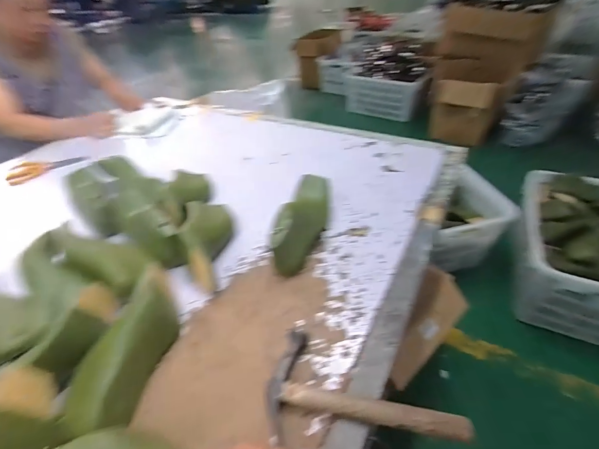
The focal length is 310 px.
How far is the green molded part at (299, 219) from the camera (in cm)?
56.9
